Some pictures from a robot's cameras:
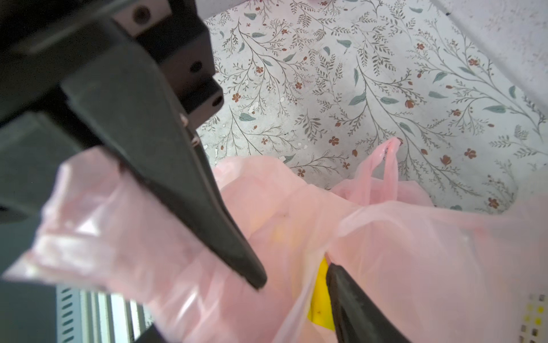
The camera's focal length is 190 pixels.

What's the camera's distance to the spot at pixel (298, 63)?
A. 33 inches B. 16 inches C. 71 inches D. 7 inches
B
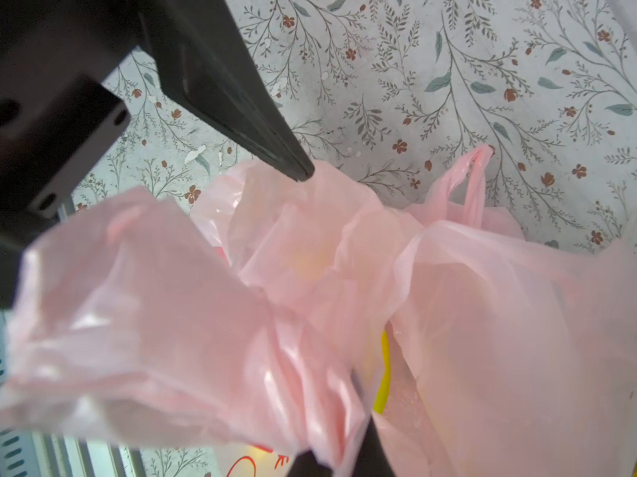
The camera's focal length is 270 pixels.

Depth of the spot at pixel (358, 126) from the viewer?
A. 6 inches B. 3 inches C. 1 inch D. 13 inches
D
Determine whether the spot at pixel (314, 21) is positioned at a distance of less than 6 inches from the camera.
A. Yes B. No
B
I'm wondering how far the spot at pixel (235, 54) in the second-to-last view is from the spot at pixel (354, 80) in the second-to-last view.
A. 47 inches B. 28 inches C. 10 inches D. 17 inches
C
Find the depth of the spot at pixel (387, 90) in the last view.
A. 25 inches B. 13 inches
B
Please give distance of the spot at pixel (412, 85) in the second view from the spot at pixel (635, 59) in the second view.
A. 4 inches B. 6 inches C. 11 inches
C
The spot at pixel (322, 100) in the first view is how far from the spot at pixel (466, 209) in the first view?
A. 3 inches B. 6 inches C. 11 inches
C
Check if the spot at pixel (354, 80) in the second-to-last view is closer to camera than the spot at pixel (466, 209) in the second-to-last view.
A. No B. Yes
A
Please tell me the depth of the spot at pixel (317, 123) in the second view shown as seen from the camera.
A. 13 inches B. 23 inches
A
